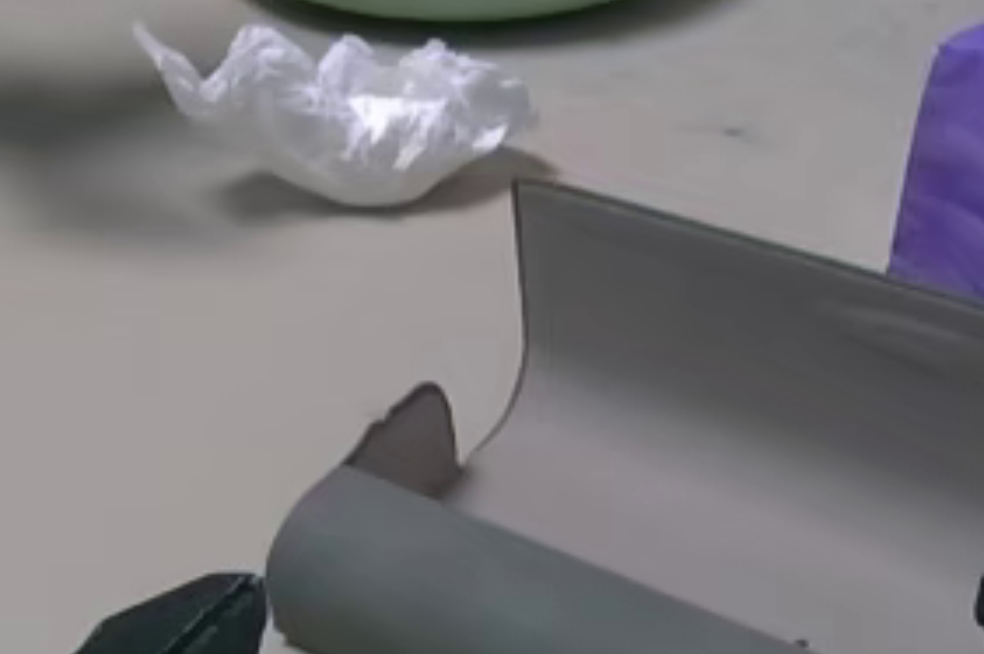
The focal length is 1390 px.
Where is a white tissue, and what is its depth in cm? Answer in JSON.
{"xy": [351, 124], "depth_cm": 34.5}
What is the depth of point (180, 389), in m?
0.29
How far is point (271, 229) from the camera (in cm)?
35.0
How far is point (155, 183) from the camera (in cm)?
36.8
